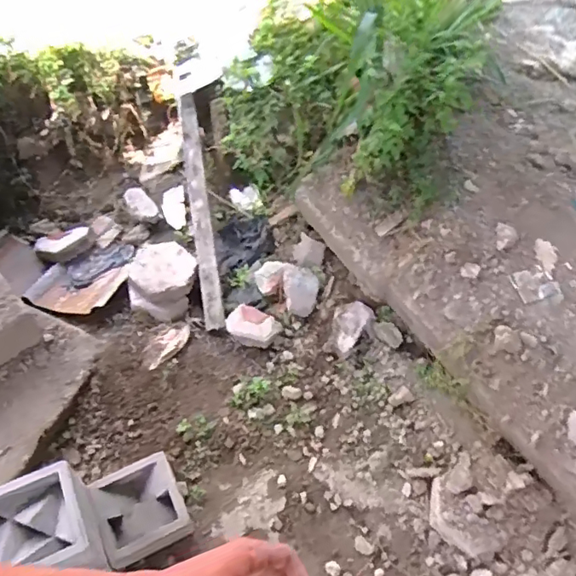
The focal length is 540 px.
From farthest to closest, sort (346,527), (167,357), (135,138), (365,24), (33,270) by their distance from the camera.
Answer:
(135,138) → (33,270) → (167,357) → (346,527) → (365,24)

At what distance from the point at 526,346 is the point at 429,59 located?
82.9 centimetres

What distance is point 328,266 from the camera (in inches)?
69.45

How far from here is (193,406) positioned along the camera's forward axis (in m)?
1.541

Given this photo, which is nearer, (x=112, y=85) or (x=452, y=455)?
(x=452, y=455)

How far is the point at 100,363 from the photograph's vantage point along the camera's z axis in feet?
4.991

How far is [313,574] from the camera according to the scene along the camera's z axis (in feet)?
4.398

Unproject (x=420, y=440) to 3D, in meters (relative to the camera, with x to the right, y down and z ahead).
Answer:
(0.365, 0.422, 1.484)

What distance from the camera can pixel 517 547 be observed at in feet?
4.362

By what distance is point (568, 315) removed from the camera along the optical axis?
1.356 metres

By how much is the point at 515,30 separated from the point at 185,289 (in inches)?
60.85

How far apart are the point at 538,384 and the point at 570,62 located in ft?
4.383

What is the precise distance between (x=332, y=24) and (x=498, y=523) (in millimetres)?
1508

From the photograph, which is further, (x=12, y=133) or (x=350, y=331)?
(x=12, y=133)

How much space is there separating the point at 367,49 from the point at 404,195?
1.292ft

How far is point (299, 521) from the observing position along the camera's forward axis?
1.416 metres

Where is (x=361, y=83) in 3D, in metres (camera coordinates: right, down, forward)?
(0.197, -0.548, 1.439)

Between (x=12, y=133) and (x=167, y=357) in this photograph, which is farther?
(x=12, y=133)

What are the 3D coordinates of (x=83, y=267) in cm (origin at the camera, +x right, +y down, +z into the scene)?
(-67.7, -6.9, 177.7)

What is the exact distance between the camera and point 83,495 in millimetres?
1311

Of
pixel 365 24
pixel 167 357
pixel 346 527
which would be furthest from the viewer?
pixel 167 357

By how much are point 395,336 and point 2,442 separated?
1.103 m

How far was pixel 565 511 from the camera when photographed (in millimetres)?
1334
